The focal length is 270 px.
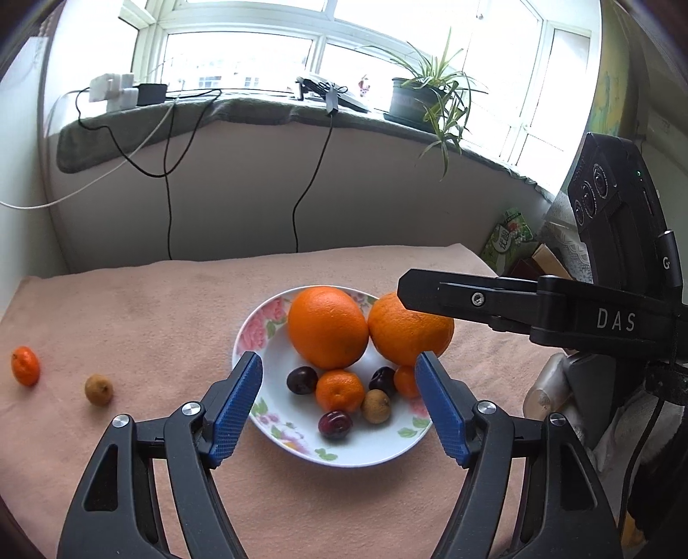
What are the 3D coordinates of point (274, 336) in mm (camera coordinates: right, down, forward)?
(-57, 46, 229)

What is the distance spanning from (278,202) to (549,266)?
31.36 inches

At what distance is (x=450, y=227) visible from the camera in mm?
679

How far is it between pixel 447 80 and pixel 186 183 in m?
0.594

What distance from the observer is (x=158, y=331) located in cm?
21.3

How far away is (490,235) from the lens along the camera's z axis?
79.3cm

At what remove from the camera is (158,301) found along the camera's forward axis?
0.784ft

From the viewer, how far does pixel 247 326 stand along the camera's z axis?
0.698 ft

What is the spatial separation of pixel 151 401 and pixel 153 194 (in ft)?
1.068

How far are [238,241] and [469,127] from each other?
1.674 m

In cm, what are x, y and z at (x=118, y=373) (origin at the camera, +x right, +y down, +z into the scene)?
(-19.9, 7.9, 16.8)

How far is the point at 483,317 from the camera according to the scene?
8.5cm

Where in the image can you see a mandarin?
[25,366]

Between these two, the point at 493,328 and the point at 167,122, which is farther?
the point at 167,122

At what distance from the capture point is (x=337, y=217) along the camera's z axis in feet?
1.676

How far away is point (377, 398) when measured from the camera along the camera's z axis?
0.189 m

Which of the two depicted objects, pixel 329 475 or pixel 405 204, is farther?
pixel 405 204

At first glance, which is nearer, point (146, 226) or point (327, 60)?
point (146, 226)
